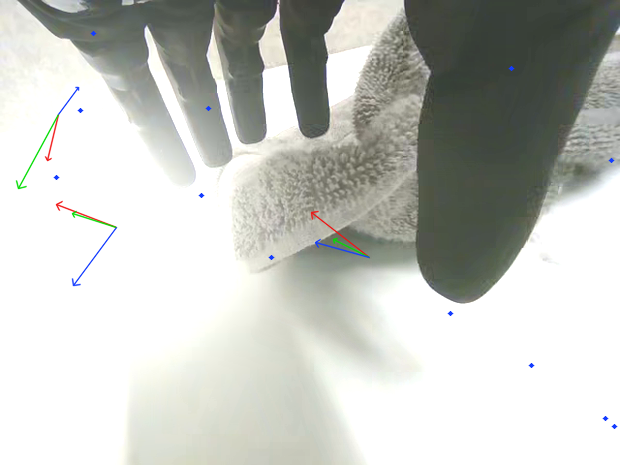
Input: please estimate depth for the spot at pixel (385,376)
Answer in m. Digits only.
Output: 0.140
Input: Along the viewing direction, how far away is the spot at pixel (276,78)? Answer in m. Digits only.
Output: 0.623
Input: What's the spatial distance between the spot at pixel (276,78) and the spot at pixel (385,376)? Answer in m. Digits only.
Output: 0.580
